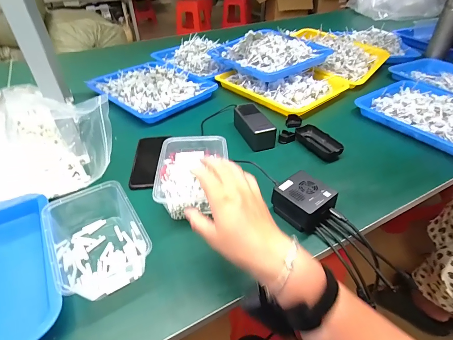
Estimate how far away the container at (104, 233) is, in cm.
40.6
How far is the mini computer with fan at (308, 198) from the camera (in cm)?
45.9
